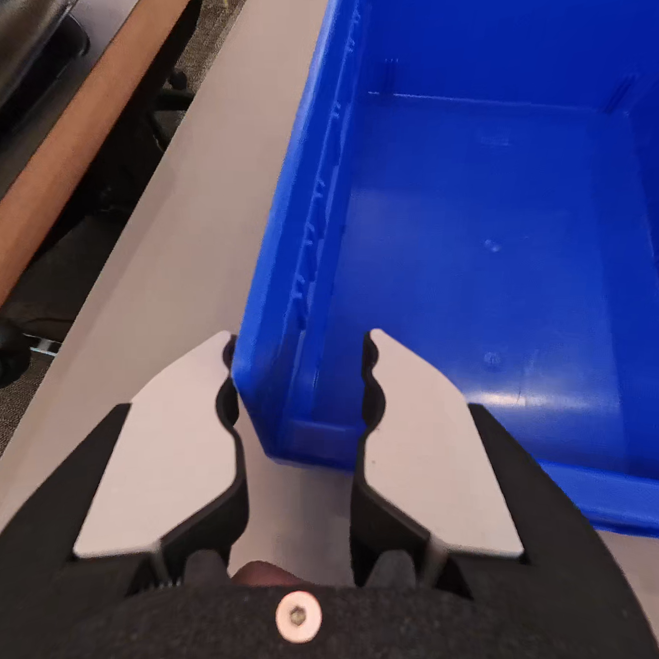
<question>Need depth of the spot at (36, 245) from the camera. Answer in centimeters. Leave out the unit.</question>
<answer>20.8</answer>
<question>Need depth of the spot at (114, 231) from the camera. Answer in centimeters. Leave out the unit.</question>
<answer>25.5</answer>
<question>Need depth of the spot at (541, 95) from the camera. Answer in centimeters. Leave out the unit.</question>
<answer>28.6</answer>
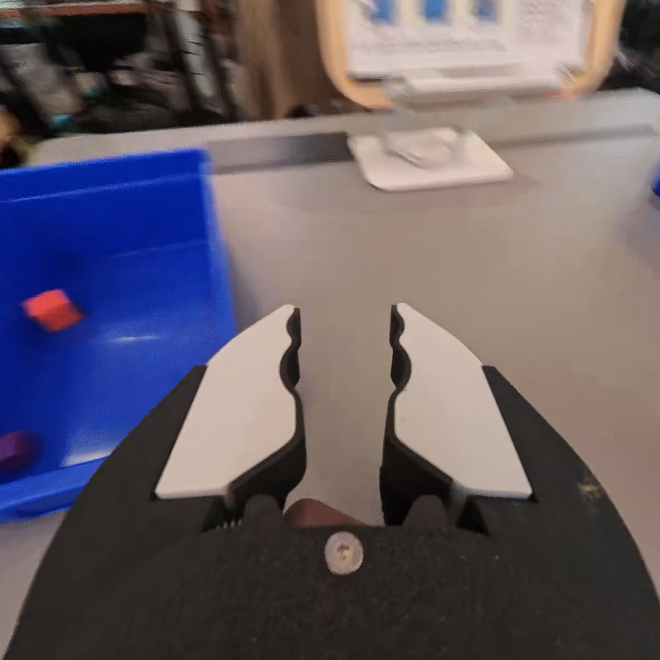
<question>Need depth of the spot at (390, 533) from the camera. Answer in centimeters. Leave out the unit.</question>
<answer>5.1</answer>
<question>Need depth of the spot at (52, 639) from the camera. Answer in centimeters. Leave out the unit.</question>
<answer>4.6</answer>
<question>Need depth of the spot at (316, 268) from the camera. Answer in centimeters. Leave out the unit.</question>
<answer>37.1</answer>
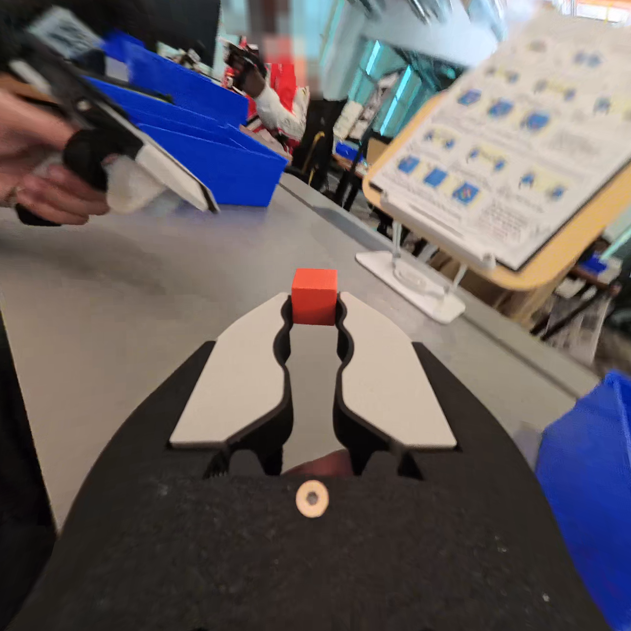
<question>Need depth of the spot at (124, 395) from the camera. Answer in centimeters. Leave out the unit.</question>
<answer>18.1</answer>
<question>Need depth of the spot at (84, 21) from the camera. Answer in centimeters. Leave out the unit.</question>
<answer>19.4</answer>
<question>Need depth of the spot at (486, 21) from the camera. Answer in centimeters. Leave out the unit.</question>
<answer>372.1</answer>
